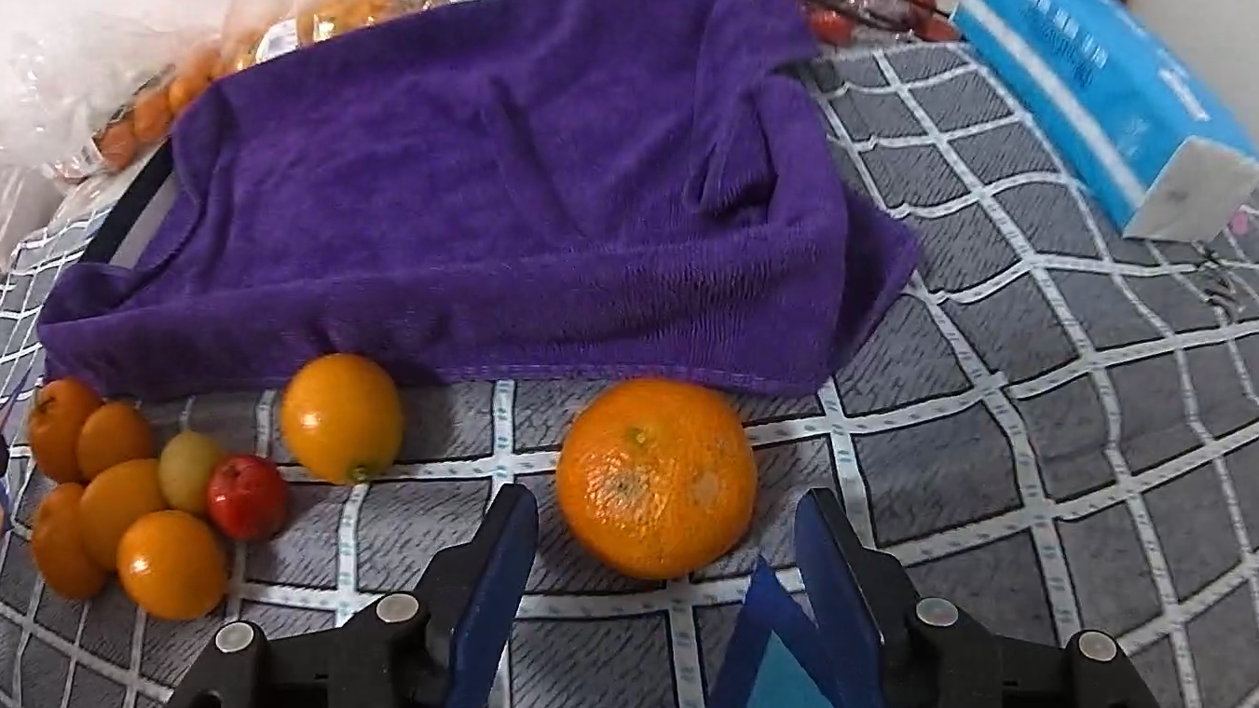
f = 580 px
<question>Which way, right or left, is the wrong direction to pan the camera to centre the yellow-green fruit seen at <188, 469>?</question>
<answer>right</answer>
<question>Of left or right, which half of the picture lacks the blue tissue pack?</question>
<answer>left</answer>
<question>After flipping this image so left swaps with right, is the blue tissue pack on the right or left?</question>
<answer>left</answer>
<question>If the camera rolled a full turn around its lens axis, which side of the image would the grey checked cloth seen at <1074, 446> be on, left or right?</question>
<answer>right</answer>
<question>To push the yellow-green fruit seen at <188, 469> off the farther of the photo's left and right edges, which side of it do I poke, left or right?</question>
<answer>left</answer>
